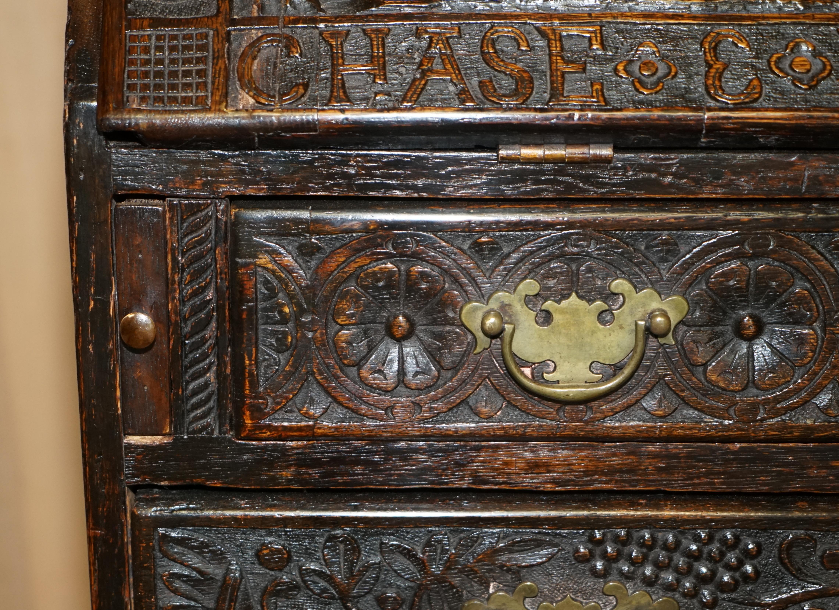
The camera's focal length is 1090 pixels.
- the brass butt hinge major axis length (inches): 2
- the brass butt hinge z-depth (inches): 18
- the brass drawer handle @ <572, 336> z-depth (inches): 19
